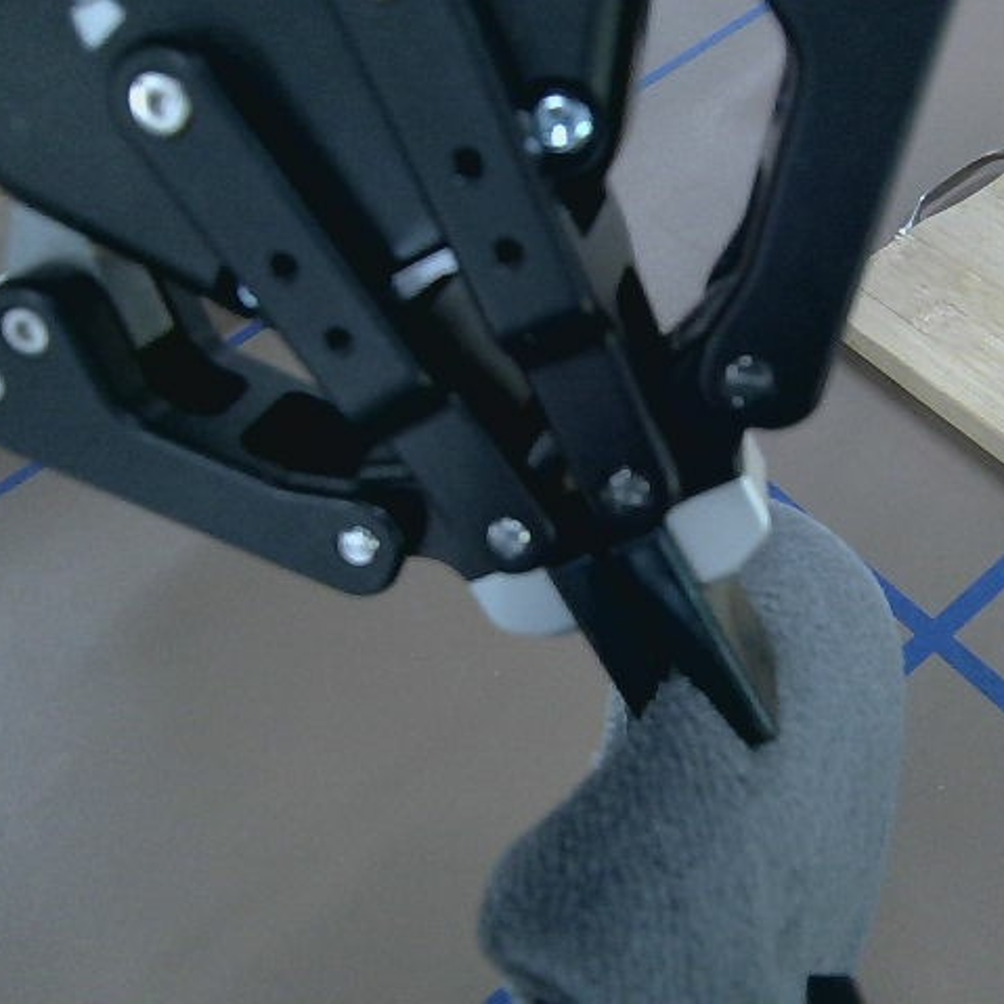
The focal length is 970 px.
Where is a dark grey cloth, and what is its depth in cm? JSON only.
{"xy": [707, 872], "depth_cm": 14.3}
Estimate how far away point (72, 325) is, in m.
0.12
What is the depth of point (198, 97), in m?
0.10
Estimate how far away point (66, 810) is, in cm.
42.3
